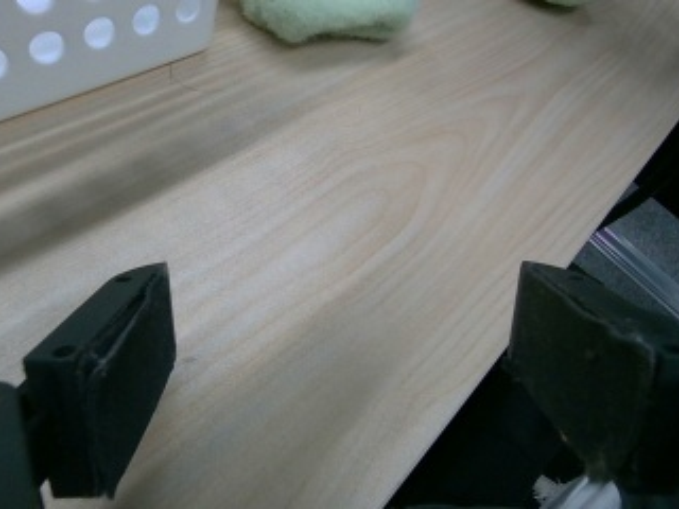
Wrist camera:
greater camera distance (the spot at pixel [537, 170], the spot at pixel [206, 255]): spot at pixel [537, 170]
viewer distance to the spot at pixel [457, 334] (cm): 14.4
far object the spot at pixel [620, 54] vs the spot at pixel [380, 90]: spot at pixel [620, 54]
camera depth of the spot at pixel [624, 45] (cm): 27.7
the spot at pixel [39, 323] camera distance (cm): 10.5
